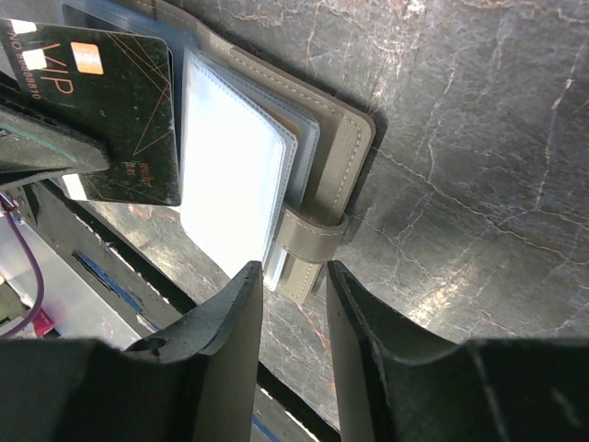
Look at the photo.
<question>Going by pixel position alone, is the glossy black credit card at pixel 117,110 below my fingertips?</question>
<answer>no</answer>
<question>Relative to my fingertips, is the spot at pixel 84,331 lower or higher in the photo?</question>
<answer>lower</answer>
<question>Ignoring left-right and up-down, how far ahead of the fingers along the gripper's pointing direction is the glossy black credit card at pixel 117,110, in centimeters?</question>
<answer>5.4</answer>
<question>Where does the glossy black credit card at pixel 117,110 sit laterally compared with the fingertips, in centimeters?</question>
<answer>7.2 to the left</answer>
